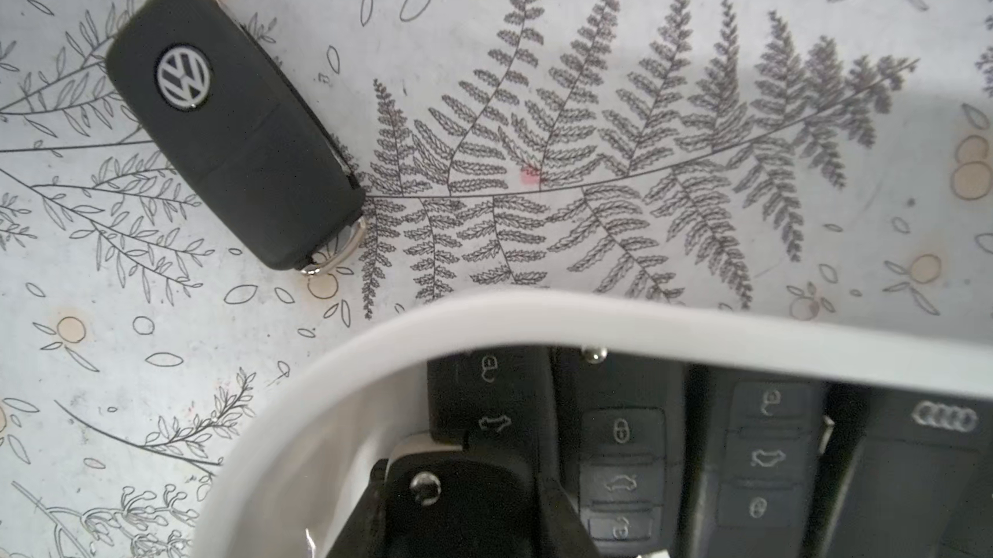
The VW key appears at a camera distance of 92 millimeters.
From the image, the width of the VW key is estimated at 34 millimeters.
